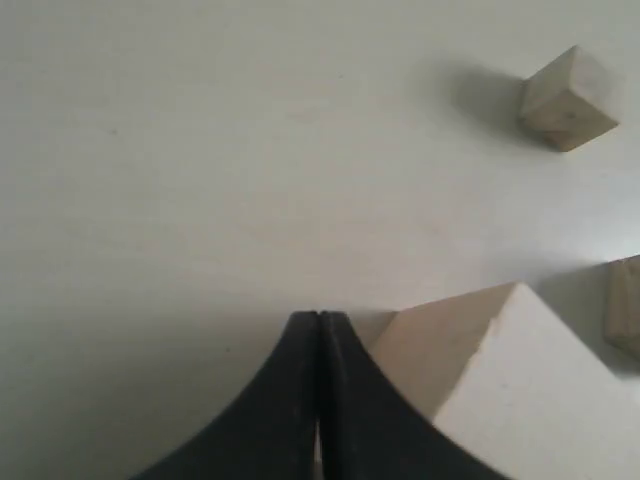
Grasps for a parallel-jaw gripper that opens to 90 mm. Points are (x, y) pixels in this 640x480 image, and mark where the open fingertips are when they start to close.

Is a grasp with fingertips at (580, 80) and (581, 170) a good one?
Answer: Yes

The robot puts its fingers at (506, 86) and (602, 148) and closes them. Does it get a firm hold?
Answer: Yes

